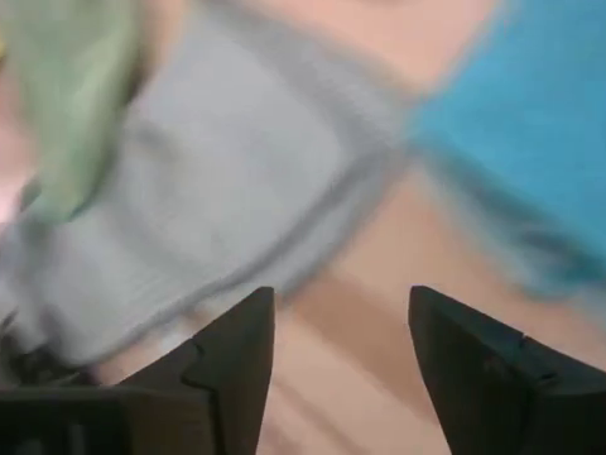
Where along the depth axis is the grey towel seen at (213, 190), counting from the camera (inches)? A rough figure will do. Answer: 10 inches
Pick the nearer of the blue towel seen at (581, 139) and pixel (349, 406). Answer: the blue towel seen at (581, 139)
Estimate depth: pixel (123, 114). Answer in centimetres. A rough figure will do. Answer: 31 centimetres
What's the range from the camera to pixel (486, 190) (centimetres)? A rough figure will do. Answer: 18 centimetres
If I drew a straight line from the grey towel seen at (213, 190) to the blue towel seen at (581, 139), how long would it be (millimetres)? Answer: 197 millimetres
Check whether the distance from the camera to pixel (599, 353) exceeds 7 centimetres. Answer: yes
